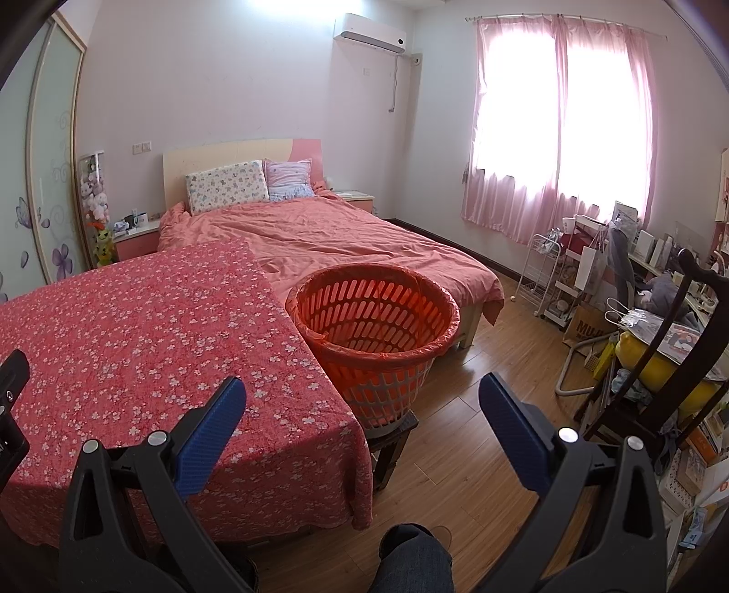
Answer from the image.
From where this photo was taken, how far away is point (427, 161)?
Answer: approximately 274.1 cm
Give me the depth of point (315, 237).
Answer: approximately 143.9 cm
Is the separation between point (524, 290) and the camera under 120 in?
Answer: yes
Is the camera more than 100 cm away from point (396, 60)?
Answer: yes
